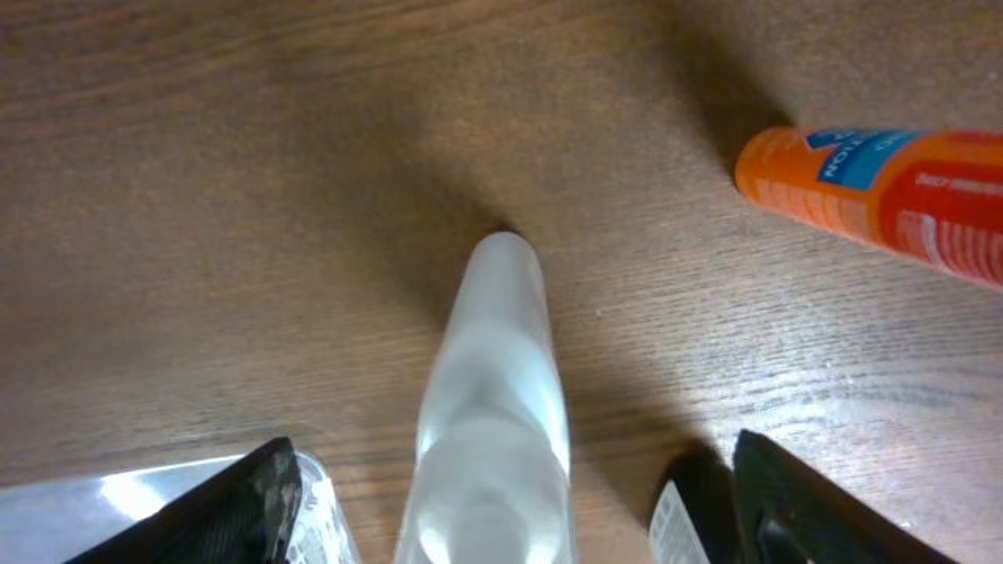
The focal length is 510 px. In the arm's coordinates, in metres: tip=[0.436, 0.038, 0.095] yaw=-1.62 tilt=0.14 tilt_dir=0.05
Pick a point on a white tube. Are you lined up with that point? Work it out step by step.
White tube: at (500, 423)
Spot straight below the gripper: (495, 466)
Gap right in the image ≈ 0.002 m
Gap up in the image ≈ 0.008 m
Image right, in the arm's axes = (cos(yaw), sin(yaw)) = (cos(-1.62), sin(-1.62)) = (-0.049, -0.999)
Image up, in the arm's axes = (-sin(yaw), cos(yaw)) = (0.999, -0.049)
Move = gap right × image right + gap up × image up = 0.002 × (-0.049, -0.999) + 0.008 × (0.999, -0.049) = (0.008, -0.002) m
New position = tip + move = (0.436, 0.038) + (0.008, -0.002) = (0.444, 0.036) m
Distance to move = √(0.008² + (-0.002)²) = 0.008 m
Lined up (within 0.02 m)? 0.008 < 0.02, so yes
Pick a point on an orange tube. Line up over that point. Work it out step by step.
Orange tube: at (886, 179)
Spot straight below the gripper: (495, 466)
Gap right in the image ≈ 0.083 m
Gap up in the image ≈ 0.051 m
Image right, in the arm's axes = (cos(yaw), sin(yaw)) = (cos(-1.62), sin(-1.62)) = (-0.049, -0.999)
Image up, in the arm's axes = (-sin(yaw), cos(yaw)) = (0.999, -0.049)
Move = gap right × image right + gap up × image up = 0.083 × (-0.049, -0.999) + 0.051 × (0.999, -0.049) = (0.047, -0.085) m
New position = tip + move = (0.436, 0.038) + (0.047, -0.085) = (0.483, -0.047) m
Distance to move = √(0.047² + (-0.085)²) = 0.097 m
Lined up to begin with (within 0.02 m)? 0.097 ≥ 0.02, so no
